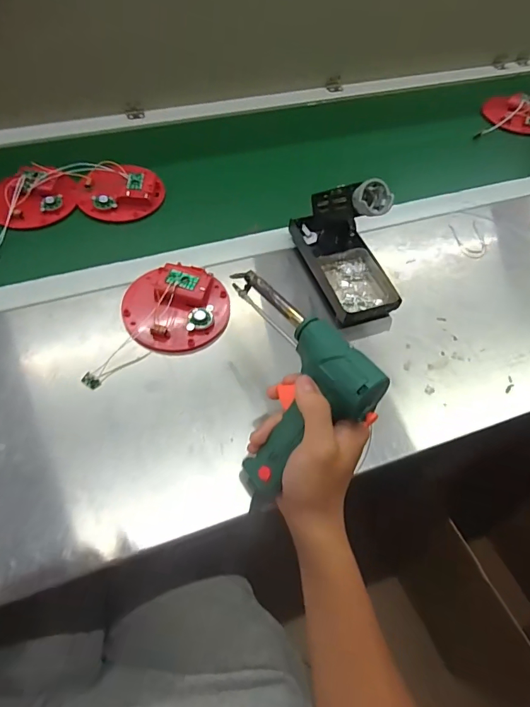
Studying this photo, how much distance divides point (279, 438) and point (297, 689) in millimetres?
274

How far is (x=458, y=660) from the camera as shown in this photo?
37.20 inches

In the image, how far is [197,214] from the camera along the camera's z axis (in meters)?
0.965

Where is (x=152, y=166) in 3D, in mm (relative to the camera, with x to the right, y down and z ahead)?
(-236, -388, 856)

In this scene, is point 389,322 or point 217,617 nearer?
point 217,617

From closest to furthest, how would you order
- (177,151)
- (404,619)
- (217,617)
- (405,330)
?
(217,617) < (405,330) < (177,151) < (404,619)

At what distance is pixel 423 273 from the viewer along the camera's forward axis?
0.567 metres

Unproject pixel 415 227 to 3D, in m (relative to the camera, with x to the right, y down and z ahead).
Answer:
(0.212, -0.180, 0.610)

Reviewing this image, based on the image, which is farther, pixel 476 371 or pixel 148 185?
pixel 148 185

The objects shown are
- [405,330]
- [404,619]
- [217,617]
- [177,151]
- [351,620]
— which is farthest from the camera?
[404,619]

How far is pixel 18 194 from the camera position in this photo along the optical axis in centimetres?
54.6

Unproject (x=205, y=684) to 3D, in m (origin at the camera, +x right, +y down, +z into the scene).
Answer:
(-0.058, 0.317, 0.400)

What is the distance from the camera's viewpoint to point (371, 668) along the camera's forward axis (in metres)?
0.318

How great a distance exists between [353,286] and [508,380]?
20.2 centimetres

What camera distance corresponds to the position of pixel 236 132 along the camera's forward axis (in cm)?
85.8

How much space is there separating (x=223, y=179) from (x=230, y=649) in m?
0.852

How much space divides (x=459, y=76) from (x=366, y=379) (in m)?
0.873

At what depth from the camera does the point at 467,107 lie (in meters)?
0.877

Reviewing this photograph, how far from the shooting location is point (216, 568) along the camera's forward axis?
53.9 centimetres

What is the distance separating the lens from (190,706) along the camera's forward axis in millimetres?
392

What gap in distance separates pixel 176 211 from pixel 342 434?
2.540 ft

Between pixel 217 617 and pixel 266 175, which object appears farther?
pixel 266 175

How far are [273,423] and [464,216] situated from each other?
1.513 feet
